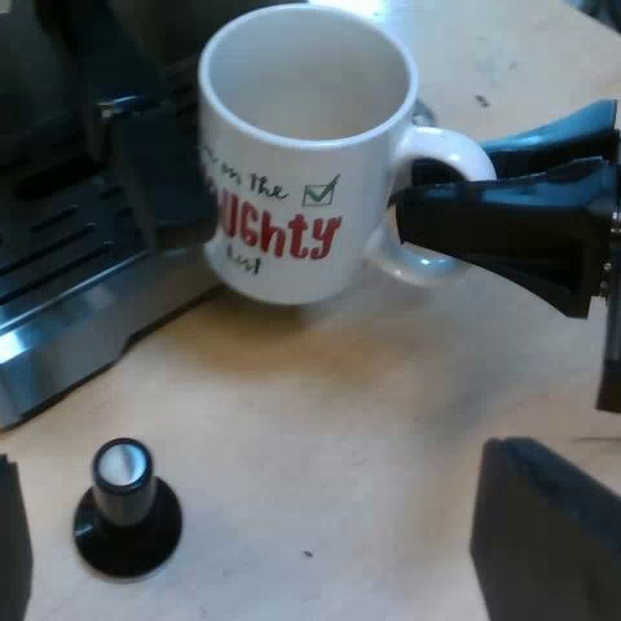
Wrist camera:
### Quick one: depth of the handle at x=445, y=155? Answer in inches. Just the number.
11.3

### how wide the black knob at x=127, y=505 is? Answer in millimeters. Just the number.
47

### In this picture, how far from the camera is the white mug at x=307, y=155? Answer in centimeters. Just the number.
27.7

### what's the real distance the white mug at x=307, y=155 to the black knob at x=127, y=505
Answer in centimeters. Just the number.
15.2

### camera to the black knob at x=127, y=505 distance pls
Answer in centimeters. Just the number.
31.3

